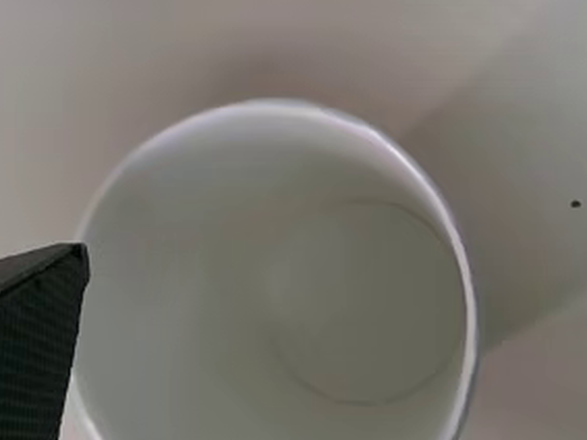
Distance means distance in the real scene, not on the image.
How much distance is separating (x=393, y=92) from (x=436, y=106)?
0.012 metres

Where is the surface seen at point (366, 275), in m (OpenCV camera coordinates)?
(0.018, 0.014, 0.208)

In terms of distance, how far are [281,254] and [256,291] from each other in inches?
0.46

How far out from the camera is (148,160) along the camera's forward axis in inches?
5.35

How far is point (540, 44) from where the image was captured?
20.4 cm

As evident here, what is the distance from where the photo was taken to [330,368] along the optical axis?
0.675 feet

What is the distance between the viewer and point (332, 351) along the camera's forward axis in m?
0.207

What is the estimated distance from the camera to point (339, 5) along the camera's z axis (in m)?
0.217

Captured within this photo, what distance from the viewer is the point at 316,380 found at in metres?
0.206

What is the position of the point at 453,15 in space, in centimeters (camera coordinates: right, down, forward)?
(4.1, -5.3, 20.9)

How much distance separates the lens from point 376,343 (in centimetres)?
20.4

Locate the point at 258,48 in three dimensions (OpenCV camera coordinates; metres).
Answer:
(-0.010, -0.047, 0.222)

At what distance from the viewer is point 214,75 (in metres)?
0.225

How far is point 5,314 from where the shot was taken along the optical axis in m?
0.075
